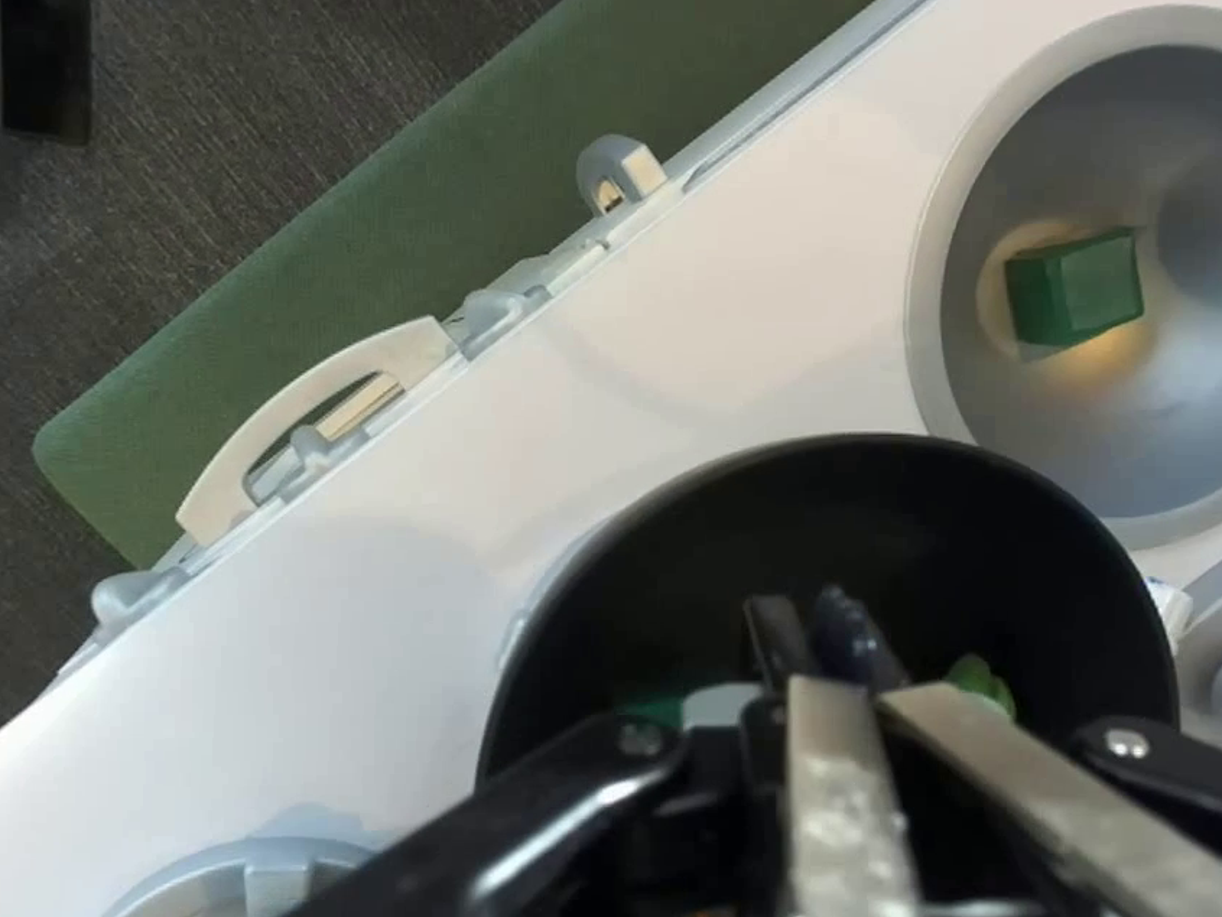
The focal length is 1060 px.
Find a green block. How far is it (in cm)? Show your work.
Pixel: (1072, 282)
Edges: (1064, 242), (1087, 338)
Apparent size = √((1087 - 1064)² + (338 - 242)²) = 99 px
Physical size ≈ 3.4 cm
Depth = focal length · physical size / apparent size = 1060 · 3.4 / 99 = 36.4 cm
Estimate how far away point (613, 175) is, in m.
0.435
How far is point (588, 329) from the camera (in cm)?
30.0
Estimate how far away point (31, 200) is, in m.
1.015
